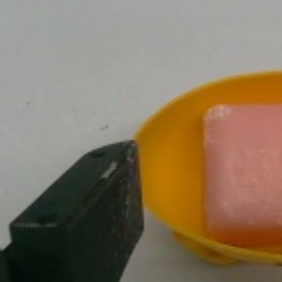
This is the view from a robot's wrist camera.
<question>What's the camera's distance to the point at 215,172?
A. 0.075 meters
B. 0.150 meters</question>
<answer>B. 0.150 meters</answer>
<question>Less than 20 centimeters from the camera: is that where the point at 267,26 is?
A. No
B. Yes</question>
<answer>A. No</answer>
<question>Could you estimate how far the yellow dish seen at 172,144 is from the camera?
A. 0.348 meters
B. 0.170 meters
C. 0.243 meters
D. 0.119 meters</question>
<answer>B. 0.170 meters</answer>
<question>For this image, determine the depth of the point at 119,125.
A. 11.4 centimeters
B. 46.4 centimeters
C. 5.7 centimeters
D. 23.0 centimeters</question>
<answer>D. 23.0 centimeters</answer>
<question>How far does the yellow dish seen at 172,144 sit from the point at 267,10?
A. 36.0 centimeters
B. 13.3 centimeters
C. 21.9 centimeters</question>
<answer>B. 13.3 centimeters</answer>
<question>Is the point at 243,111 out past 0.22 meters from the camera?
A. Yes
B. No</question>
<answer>B. No</answer>
